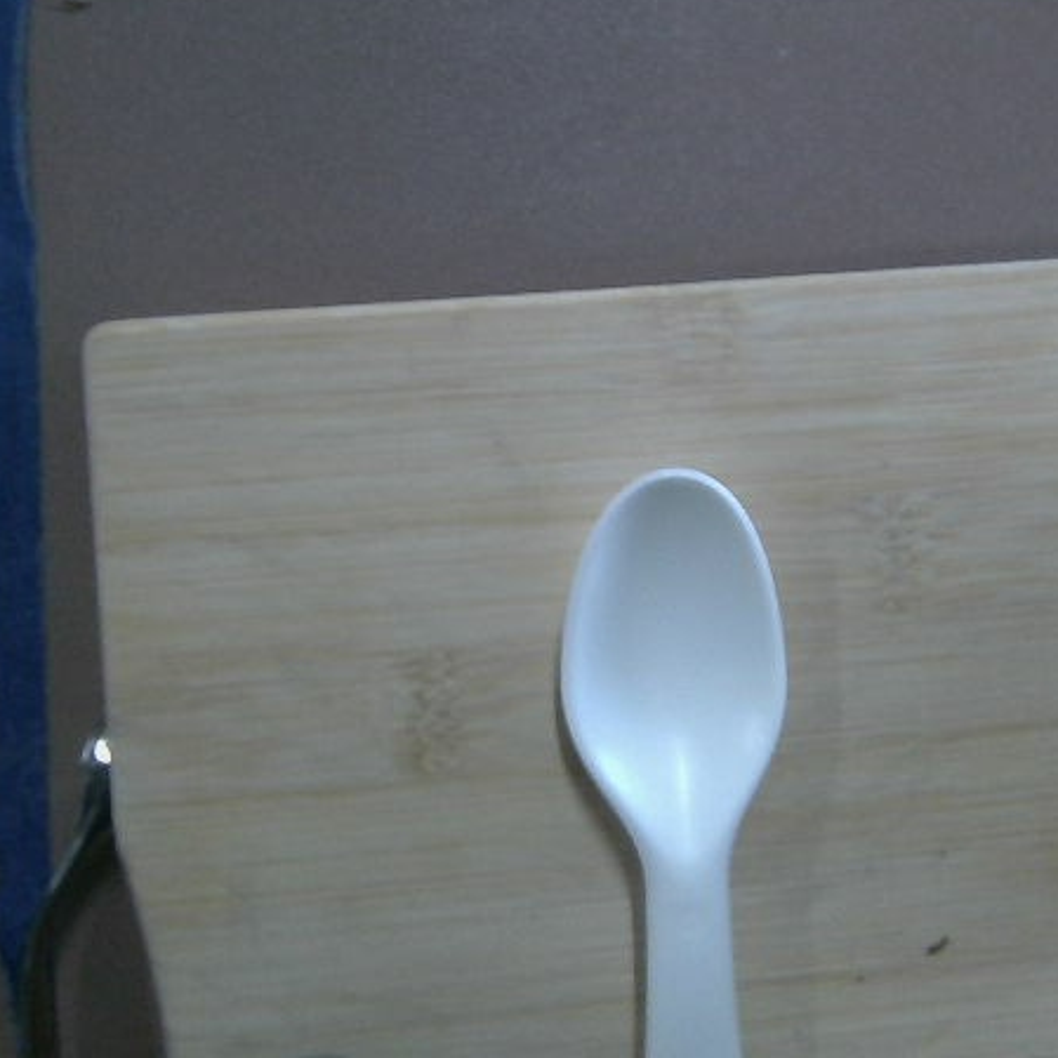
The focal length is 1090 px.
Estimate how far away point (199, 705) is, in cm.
16.4
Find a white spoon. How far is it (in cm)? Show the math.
Position in the image: (672, 651)
Opposite edges: (585, 763), (766, 763)
Apparent size = 766 − 585 = 181 px
Real size ≈ 2.7 cm
Depth = focal length × real size / apparent size = 1090 × 2.7 / 181 = 16.3 cm
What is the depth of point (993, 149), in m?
0.19
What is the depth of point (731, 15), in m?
0.18
